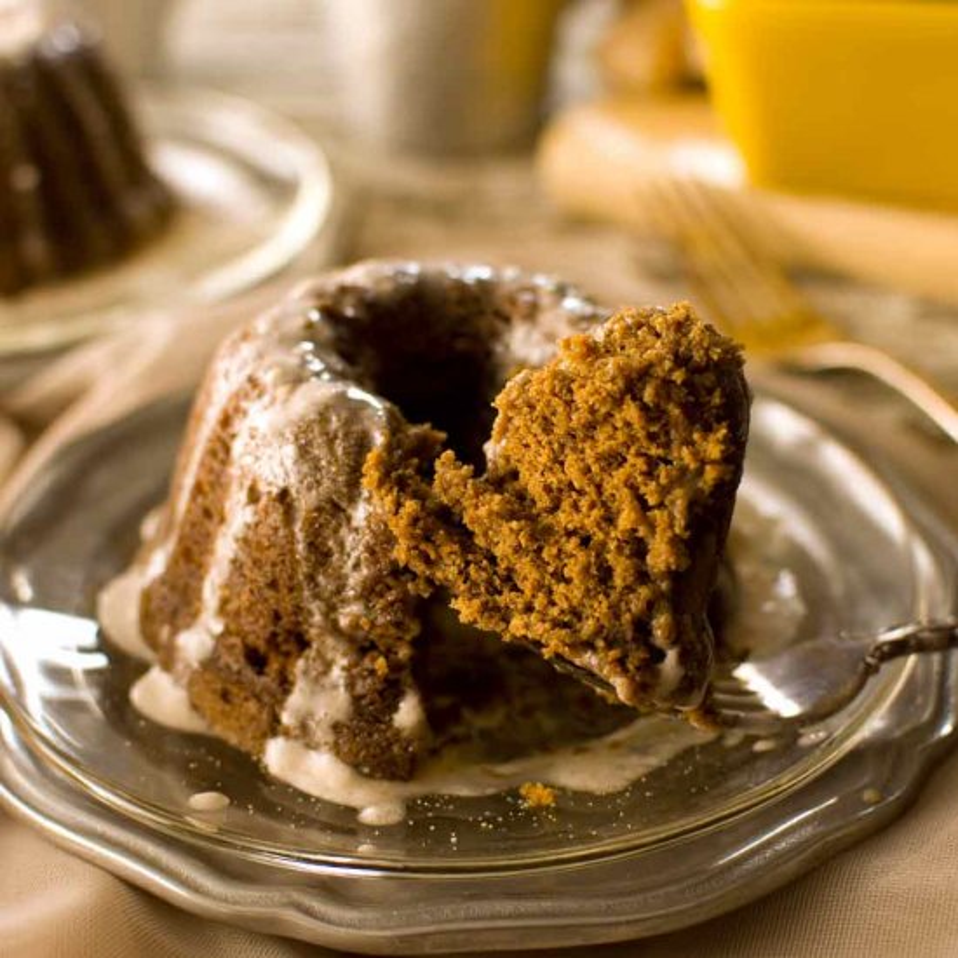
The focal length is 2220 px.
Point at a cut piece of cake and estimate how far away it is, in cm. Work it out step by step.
Pixel: (589, 504)
Edges: (502, 636), (708, 326)
Size in the image = √((708 − 502)² + (636 − 326)²) = 372 px
True size ≈ 6.0 cm
Distance from the camera = focal length × true size ÷ size in the image = 2220 × 6.0 ÷ 372 = 35.8 cm
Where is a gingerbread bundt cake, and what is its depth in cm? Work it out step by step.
Pixel: (415, 519)
Edges: (138, 598), (744, 410)
Size in the image = √((744 − 138)² + (598 − 410)²) = 634 px
True size ≈ 11.0 cm
Distance from the camera = focal length × true size ÷ size in the image = 2220 × 11.0 ÷ 634 = 38.5 cm
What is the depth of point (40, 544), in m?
0.435
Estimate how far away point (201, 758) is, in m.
0.385
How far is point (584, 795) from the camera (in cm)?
37.5
